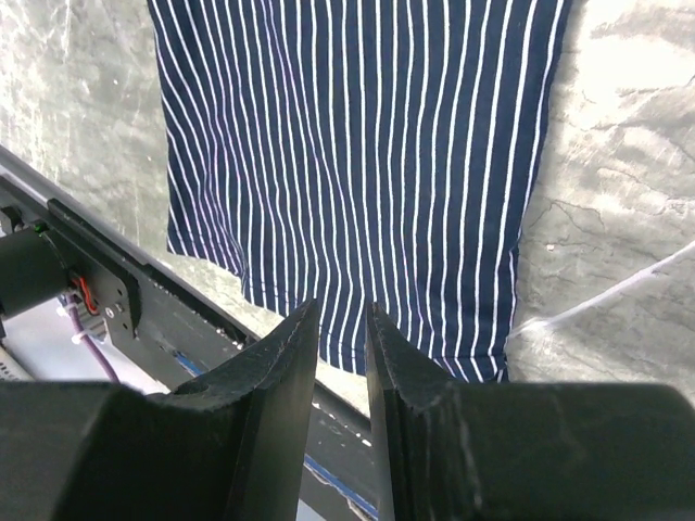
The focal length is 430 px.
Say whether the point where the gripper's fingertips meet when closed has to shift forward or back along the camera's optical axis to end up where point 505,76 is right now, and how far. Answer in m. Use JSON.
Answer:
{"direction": "back", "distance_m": 0.021}

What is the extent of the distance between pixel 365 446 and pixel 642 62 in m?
0.23

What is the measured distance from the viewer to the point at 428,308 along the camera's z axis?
18.2cm

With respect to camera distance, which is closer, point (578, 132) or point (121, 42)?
point (578, 132)

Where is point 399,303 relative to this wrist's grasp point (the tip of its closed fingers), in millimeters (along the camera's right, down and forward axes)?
(25, 2, 42)

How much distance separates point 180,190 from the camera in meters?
0.24

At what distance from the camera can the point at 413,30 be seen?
0.450ft

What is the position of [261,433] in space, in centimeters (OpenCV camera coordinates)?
(-1.6, 3.0, 7.3)

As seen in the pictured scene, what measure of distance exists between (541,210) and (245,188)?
0.14 metres

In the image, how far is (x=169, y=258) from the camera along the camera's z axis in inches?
11.55

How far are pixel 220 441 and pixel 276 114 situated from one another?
159mm

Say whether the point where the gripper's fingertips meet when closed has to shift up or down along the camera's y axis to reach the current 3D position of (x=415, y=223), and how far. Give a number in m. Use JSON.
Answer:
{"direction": "up", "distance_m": 0.032}

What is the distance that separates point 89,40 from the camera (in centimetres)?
23.6

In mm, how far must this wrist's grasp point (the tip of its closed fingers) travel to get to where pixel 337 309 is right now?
68

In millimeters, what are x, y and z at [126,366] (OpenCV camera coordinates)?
(-227, 107, 418)

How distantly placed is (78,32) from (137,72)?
0.05m

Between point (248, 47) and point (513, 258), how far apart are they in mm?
138

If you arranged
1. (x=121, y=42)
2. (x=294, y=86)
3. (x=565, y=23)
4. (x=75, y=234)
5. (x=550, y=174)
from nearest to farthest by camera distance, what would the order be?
(x=565, y=23)
(x=550, y=174)
(x=294, y=86)
(x=121, y=42)
(x=75, y=234)

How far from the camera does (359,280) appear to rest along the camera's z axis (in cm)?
20.0

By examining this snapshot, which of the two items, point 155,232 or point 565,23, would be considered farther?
point 155,232

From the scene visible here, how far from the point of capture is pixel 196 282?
289mm

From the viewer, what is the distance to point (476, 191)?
14.9 cm

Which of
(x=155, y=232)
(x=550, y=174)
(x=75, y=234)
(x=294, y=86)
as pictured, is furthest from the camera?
(x=75, y=234)

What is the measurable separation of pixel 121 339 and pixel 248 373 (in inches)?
14.50

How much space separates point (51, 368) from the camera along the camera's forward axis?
602 millimetres

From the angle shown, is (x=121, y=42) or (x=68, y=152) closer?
(x=121, y=42)

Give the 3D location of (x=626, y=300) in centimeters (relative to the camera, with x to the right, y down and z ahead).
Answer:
(9.0, 1.4, 14.0)
